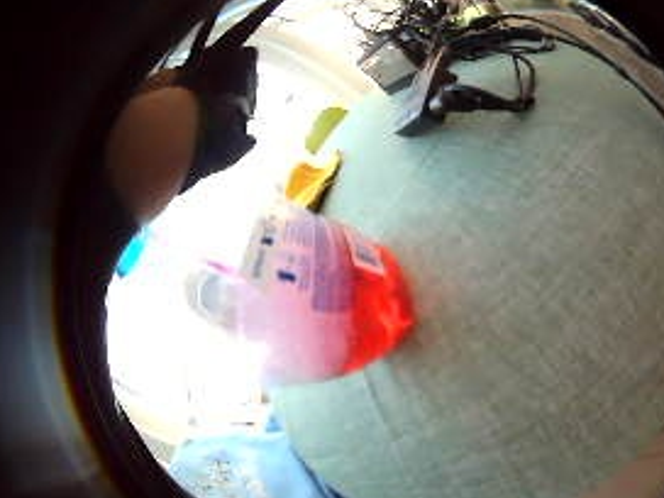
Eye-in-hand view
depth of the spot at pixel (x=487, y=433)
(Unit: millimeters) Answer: Around 39 mm.
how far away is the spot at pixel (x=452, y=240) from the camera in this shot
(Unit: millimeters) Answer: Around 93 mm.
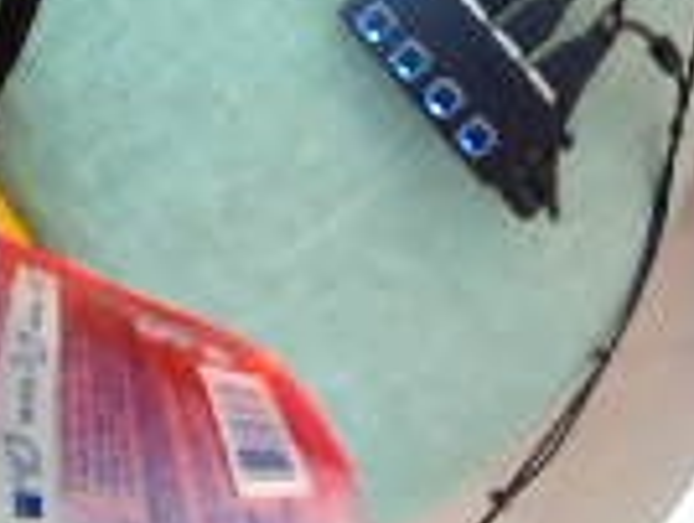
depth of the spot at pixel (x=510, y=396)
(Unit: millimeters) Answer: Around 236 mm.
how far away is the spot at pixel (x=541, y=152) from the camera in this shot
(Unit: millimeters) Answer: Around 135 mm.
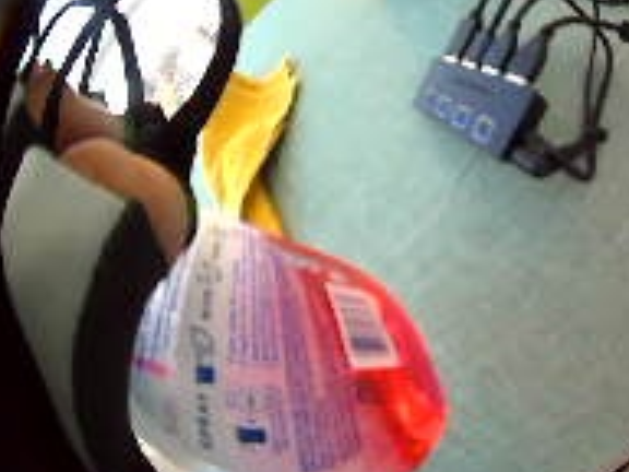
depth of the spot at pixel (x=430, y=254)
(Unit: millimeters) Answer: Around 154 mm.
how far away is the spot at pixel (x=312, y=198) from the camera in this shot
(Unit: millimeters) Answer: Around 231 mm.
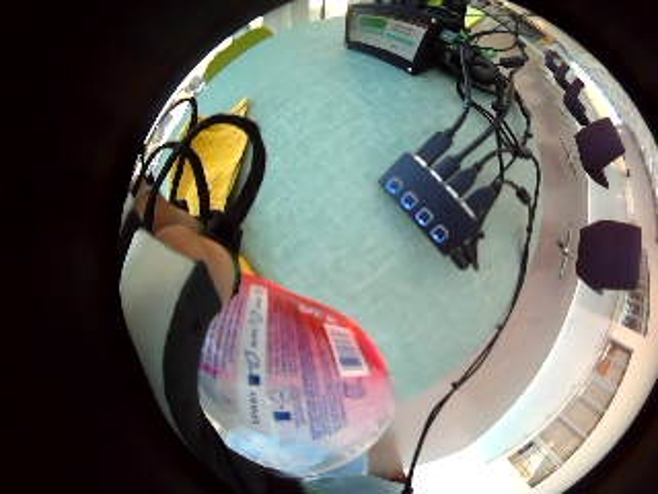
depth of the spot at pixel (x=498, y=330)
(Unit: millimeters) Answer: Around 206 mm.
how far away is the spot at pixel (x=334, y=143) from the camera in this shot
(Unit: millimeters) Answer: Around 144 mm.
